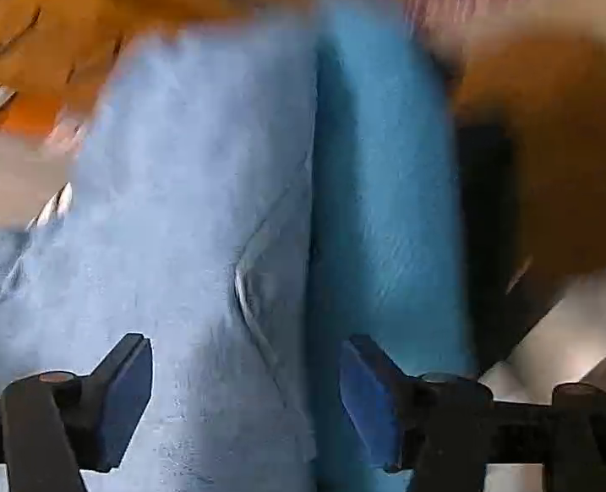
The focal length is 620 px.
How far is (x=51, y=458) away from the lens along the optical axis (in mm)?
69

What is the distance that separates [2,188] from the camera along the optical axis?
1324mm

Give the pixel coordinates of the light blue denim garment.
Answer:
(199, 243)

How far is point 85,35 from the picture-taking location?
86.4 cm

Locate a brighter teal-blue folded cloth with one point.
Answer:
[383, 192]

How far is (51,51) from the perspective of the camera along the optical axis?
35.49 inches

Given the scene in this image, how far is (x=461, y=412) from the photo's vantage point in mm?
88

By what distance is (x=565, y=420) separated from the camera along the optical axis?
0.268 feet
